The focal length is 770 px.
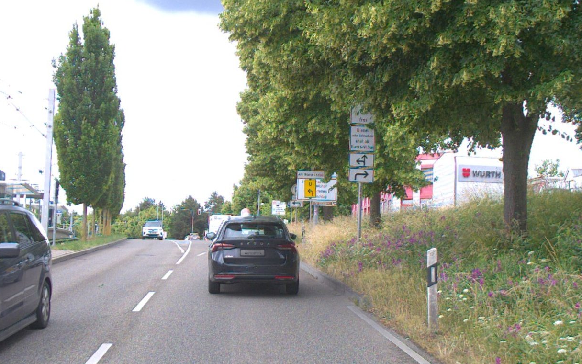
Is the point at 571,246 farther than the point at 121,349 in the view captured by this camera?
Yes

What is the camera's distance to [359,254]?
16674 mm

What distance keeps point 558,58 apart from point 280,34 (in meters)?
5.54

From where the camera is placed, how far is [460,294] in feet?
36.2

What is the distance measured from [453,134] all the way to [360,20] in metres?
6.63

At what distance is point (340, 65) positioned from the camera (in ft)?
45.8

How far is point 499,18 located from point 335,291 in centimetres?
680

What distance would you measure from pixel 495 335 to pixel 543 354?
1.82m

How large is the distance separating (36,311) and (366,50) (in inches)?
246

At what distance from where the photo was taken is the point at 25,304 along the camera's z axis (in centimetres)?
878

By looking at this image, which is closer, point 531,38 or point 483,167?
point 531,38

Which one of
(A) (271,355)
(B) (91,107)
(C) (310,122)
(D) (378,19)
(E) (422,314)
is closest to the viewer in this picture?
(A) (271,355)

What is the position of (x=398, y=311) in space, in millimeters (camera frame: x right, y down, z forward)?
(1564, 1794, 11335)

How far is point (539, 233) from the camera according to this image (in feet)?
41.9

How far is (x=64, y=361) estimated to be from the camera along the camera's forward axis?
7876 mm

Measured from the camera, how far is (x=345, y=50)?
1340 centimetres

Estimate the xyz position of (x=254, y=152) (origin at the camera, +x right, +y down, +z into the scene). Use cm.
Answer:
(-210, -162, 4486)

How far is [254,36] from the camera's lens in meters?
14.5

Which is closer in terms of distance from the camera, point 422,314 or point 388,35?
point 388,35

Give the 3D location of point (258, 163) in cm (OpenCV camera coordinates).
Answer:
(-176, -97, 4136)

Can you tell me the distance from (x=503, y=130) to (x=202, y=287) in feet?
22.1

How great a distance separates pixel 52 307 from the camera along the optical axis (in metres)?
10.5

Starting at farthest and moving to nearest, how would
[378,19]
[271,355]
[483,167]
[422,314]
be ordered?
[483,167] → [422,314] → [378,19] → [271,355]
